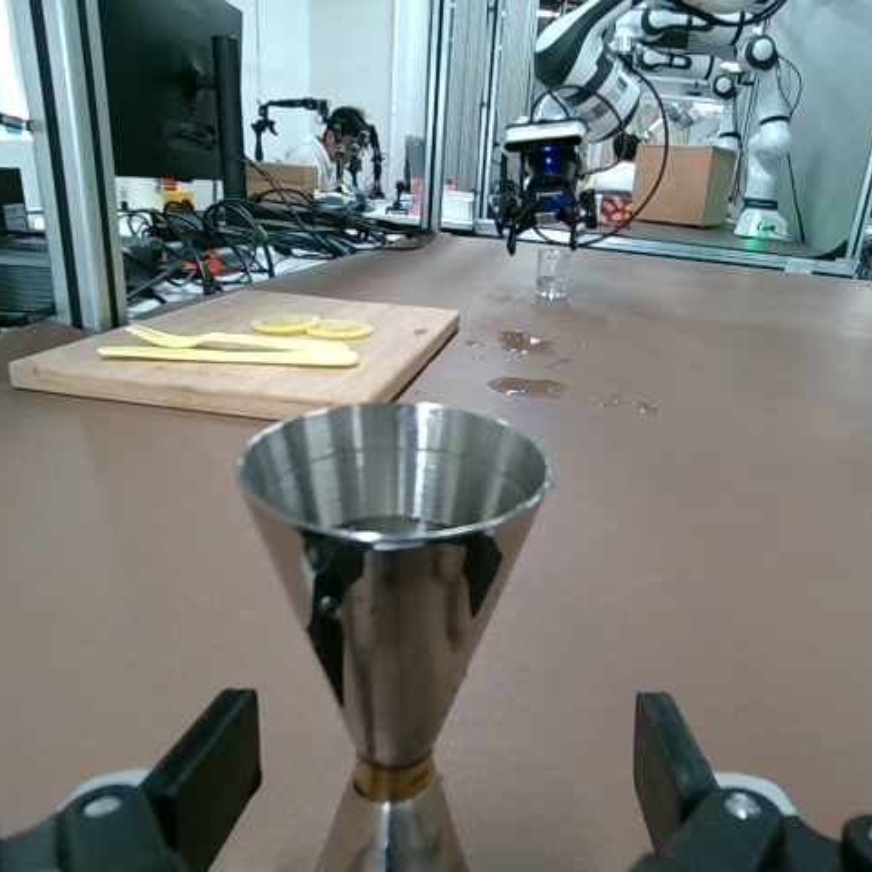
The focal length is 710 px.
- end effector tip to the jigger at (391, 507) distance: 6cm.
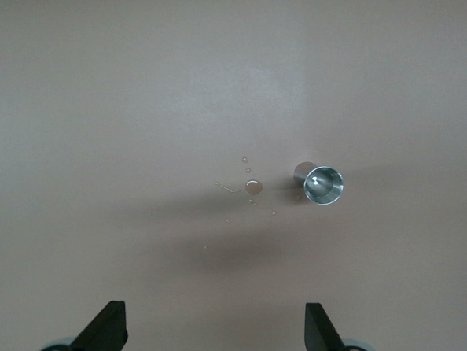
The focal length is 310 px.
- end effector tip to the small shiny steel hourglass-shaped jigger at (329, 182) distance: 28cm.
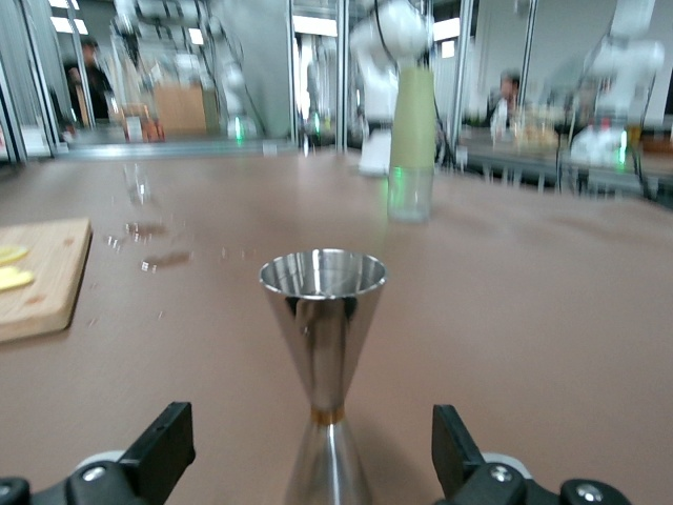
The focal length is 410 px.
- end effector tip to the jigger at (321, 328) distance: 3cm.
